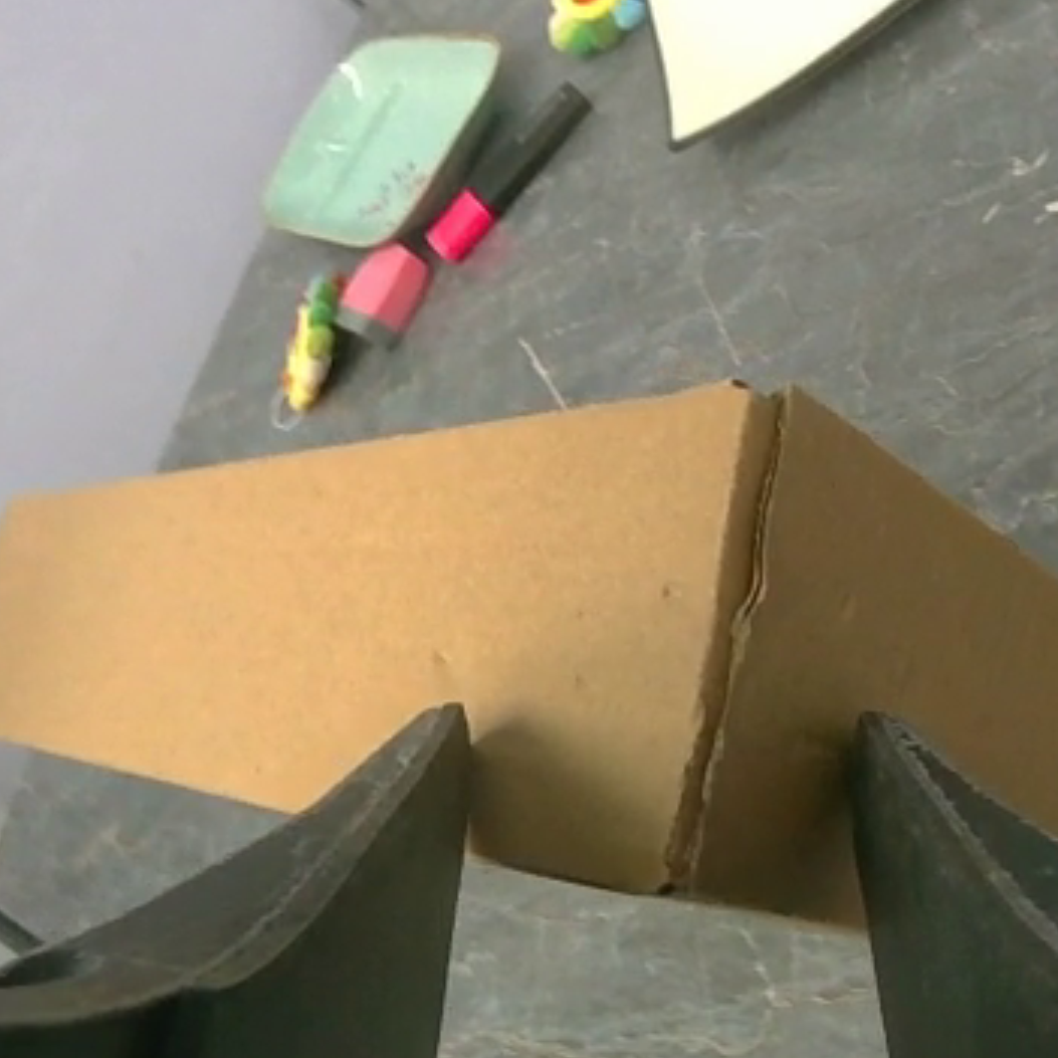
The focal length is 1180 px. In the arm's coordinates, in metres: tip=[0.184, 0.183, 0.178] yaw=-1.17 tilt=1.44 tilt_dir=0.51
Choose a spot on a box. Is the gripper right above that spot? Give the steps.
Box: pixel (664, 595)
Spot straight below the gripper: (660, 740)
Error right in the picture ~ 0.012 m
Error up in the picture ~ 0.010 m
Picture right, in the arm's axes = (cos(yaw), sin(yaw)) = (cos(-1.17), sin(-1.17)) = (0.390, -0.921)
Picture up, in the arm's axes = (-sin(yaw), cos(yaw)) = (0.921, 0.390)
Move = error right * picture right + error up * picture up = 0.012 * (0.390, -0.921) + 0.010 * (0.921, 0.390) = (0.014, -0.007) m
Target = tip + move = (0.184, 0.183) + (0.014, -0.007) = (0.198, 0.176) m
Distance to move = sqrt(0.014**2 + (-0.007)**2) = 0.016 m
Lined up (within 0.02 m)? 0.016 < 0.02, so yes
